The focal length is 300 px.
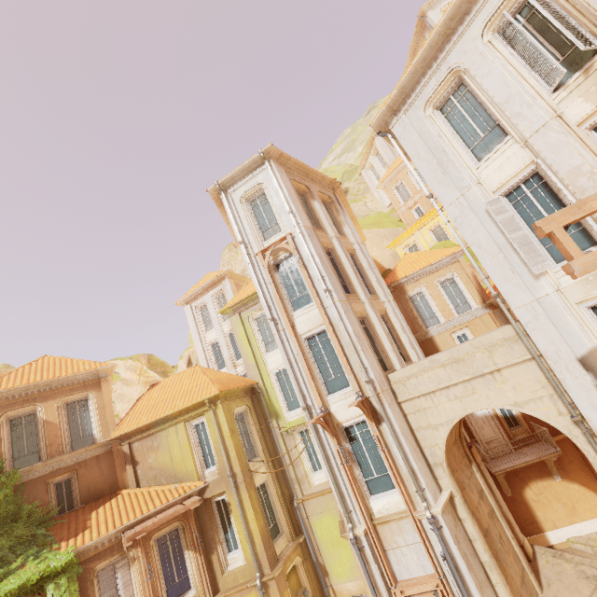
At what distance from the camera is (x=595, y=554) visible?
15117mm

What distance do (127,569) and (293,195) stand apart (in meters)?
18.2

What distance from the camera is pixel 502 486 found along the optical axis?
1725 centimetres

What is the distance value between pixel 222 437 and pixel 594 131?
1776 cm

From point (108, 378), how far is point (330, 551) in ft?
53.6

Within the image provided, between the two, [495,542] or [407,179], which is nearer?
[495,542]

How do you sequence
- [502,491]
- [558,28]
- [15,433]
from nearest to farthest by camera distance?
[558,28], [15,433], [502,491]

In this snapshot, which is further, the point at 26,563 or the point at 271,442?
the point at 271,442

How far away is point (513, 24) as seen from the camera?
825cm

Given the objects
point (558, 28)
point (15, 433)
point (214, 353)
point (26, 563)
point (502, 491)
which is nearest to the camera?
point (558, 28)

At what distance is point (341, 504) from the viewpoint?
35.2 feet

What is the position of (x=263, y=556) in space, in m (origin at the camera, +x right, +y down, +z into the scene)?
(-1.60, 11.80, 13.66)

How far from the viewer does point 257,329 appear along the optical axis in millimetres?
19969

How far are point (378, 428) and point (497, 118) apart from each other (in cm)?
1065

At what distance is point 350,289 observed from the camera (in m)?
14.7

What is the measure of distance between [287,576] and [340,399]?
10011 millimetres

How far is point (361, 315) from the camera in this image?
45.4 feet

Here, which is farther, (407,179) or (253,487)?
(407,179)

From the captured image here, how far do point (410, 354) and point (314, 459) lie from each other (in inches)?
328

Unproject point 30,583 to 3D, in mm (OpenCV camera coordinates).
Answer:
(-9749, 10360, 10852)

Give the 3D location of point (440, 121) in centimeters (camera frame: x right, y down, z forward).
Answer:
(483, -601, 1014)

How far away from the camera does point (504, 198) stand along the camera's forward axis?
9086 mm

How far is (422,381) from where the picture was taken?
11.1m
